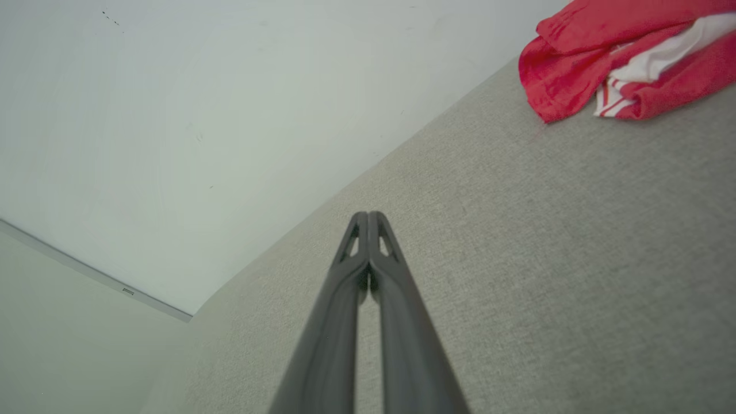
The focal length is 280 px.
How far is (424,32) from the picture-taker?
1.716 feet

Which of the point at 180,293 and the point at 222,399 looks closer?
the point at 222,399

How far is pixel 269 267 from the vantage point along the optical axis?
1.599 feet

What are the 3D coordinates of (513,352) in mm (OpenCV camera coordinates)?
(81, 82, 153)

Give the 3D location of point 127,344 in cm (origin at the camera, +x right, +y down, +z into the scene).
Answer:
(-80.3, 47.4, 91.5)

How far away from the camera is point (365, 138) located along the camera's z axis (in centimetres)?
64.5

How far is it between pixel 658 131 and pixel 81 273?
4.591 feet

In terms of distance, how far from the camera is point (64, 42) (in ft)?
1.766

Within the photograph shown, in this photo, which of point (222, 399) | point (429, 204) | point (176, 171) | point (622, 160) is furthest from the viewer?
point (176, 171)

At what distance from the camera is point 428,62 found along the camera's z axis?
55.2 cm

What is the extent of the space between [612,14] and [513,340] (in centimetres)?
27.2

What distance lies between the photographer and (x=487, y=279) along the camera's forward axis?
188 mm

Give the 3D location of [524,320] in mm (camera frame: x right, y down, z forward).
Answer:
(91, 67, 159)

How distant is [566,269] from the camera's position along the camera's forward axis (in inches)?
6.28

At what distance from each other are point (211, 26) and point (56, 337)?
3.286 feet

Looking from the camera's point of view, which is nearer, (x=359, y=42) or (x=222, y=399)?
(x=222, y=399)

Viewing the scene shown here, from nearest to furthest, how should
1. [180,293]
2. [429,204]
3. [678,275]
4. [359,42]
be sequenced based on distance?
[678,275] → [429,204] → [359,42] → [180,293]

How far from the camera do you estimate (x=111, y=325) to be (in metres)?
0.907

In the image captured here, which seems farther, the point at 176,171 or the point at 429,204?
the point at 176,171

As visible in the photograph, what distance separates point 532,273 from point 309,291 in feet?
0.801

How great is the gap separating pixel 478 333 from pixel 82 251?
4.078 feet

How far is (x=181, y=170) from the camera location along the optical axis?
70.8 cm

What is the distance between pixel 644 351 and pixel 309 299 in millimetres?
282
